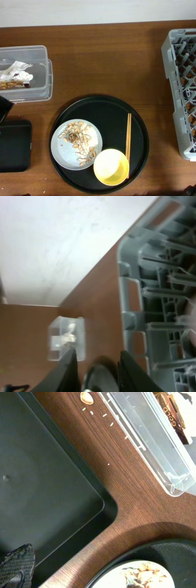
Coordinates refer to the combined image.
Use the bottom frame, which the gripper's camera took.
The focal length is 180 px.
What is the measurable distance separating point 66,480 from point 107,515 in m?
0.081

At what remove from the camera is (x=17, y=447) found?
0.251 m

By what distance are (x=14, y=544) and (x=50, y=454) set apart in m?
0.139

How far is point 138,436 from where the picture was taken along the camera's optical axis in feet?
0.926

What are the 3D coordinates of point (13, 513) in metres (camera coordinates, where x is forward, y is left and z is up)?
(0.263, 0.116, -0.033)

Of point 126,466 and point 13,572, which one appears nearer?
point 13,572

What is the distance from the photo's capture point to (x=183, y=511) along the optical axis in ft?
1.090

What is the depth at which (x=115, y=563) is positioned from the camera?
0.985 ft

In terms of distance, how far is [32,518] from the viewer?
0.884ft

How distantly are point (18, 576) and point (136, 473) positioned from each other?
24.4 cm

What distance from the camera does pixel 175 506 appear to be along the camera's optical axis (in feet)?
1.070

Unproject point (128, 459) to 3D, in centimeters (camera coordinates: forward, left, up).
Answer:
(29.0, -5.2, 5.1)

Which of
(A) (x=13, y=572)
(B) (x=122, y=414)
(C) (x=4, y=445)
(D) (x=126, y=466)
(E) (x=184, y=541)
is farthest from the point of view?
(E) (x=184, y=541)

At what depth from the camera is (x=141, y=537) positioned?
318 millimetres

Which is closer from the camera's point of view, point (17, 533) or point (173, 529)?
point (17, 533)

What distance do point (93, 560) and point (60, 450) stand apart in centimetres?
18.5

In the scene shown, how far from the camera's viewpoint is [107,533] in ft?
0.989
